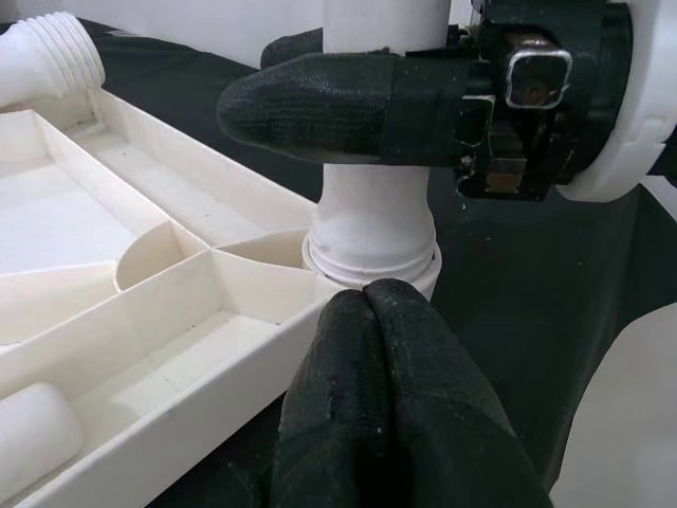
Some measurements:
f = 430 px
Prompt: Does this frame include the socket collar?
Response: Yes

